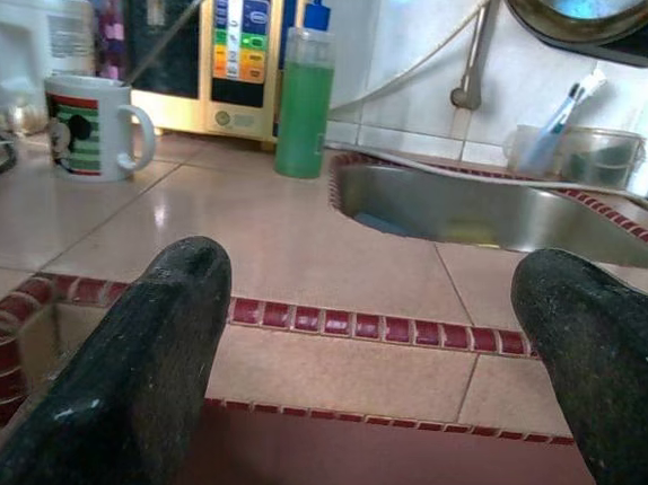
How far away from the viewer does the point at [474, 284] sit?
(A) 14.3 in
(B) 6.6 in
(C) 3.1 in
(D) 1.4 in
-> A
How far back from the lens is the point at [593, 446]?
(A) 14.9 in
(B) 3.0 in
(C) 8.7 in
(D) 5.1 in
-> B
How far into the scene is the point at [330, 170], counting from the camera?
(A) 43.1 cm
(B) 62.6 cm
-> B
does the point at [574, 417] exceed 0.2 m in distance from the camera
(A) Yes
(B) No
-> B
